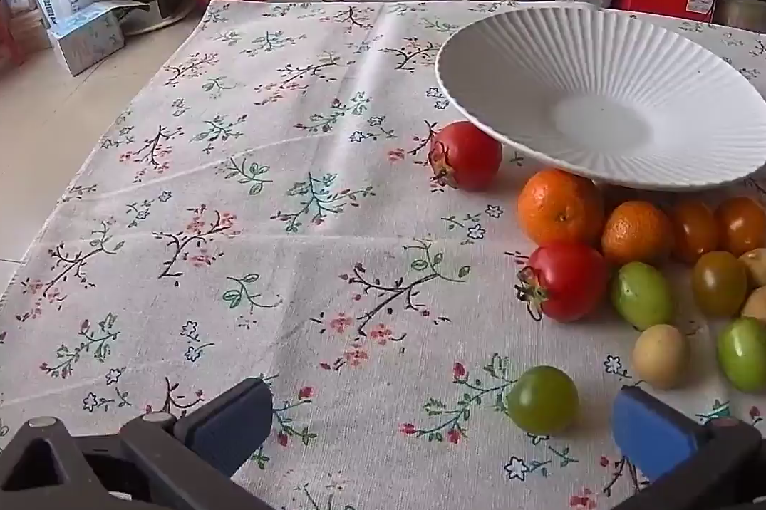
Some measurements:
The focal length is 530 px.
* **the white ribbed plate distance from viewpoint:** 0.338m
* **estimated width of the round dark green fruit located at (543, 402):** 0.027m
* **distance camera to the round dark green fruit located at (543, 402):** 0.195m
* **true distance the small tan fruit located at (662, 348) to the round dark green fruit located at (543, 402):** 0.057m
